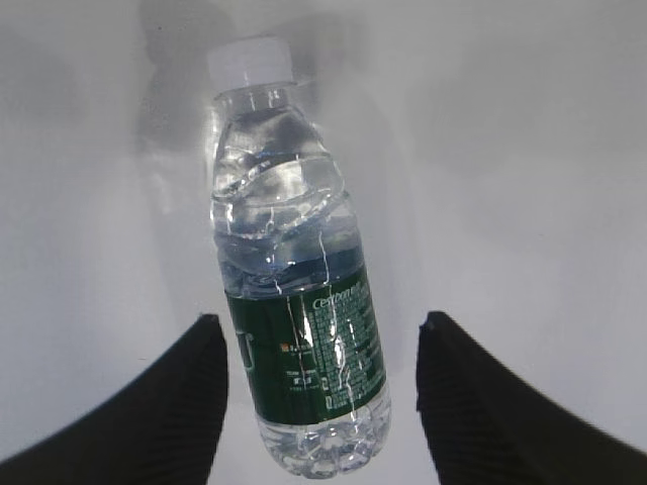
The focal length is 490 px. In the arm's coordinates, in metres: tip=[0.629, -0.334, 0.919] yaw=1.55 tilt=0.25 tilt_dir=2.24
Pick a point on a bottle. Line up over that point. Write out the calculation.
Bottle: at (298, 313)
Spot straight below the gripper: (282, 245)
Error right in the picture ~ 0.005 m
Error up in the picture ~ -0.026 m
Picture right, in the arm's axes = (cos(yaw), sin(yaw)) = (cos(1.55), sin(1.55)) = (0.021, 1.000)
Picture up, in the arm's axes = (-sin(yaw), cos(yaw)) = (-1.000, 0.021)
Move = error right * picture right + error up * picture up = 0.005 * (0.021, 1.000) + (-0.026) * (-1.000, 0.021) = (0.026, 0.004) m
Target = tip + move = (0.629, -0.334) + (0.026, 0.004) = (0.655, -0.330) m
Length of the move = sqrt(0.026**2 + 0.004**2) = 0.026 m
Lined up already (within 0.02 m)? 0.026 >= 0.02, so no
